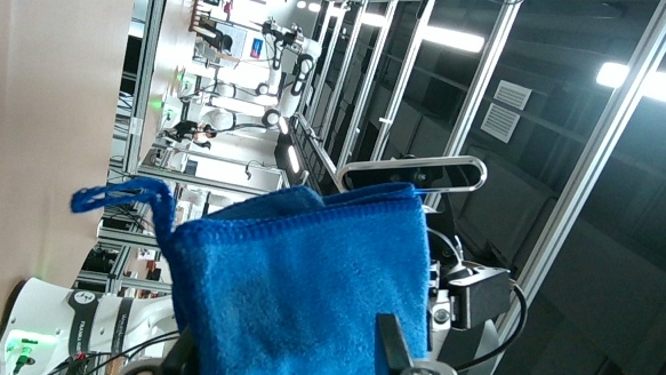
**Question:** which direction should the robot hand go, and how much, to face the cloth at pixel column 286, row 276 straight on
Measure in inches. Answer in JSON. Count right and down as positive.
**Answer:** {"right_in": -0.1, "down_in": -1.4}

